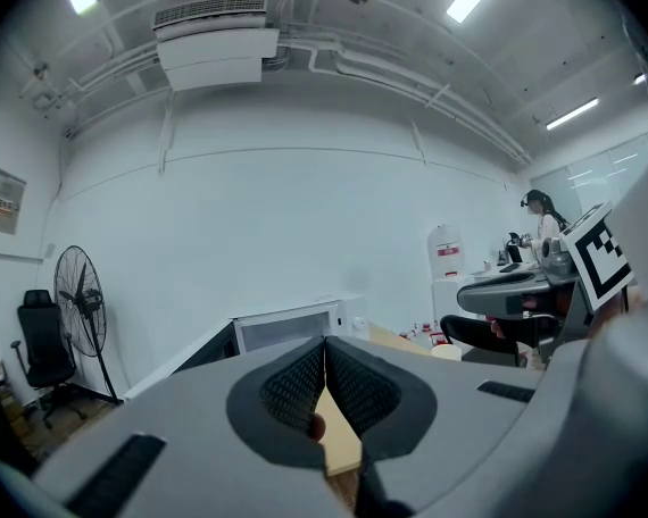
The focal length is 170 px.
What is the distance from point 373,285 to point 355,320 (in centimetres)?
86.1

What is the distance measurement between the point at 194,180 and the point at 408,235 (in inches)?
72.10

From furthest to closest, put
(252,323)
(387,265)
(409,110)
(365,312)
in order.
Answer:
(409,110) > (387,265) > (365,312) > (252,323)

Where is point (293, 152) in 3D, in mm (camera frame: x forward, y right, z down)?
(1248, -244, -869)

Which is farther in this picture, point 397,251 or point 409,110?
point 409,110

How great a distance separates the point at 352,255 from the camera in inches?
51.15

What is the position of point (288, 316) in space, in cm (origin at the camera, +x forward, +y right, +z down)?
(48.5, -10.4, 16.9)

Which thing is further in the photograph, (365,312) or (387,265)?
(387,265)

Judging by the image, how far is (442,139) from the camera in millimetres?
1824

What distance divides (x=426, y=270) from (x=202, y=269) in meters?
1.850

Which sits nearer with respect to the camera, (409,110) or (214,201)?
(214,201)

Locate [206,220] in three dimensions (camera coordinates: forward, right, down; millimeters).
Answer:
(1043, -824, -263)

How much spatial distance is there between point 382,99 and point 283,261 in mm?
2310

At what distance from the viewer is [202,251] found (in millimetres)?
1025

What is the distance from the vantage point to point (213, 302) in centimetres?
101.9

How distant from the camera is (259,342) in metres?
0.688

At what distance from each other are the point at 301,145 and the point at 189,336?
170.5 centimetres

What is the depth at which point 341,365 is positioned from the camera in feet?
0.297

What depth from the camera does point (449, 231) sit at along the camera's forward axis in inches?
52.01

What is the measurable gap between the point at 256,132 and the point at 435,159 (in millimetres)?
2020

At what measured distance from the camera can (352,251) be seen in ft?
4.271

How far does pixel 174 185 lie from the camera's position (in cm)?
98.4

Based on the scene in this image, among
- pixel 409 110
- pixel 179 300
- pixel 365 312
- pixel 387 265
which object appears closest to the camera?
pixel 365 312
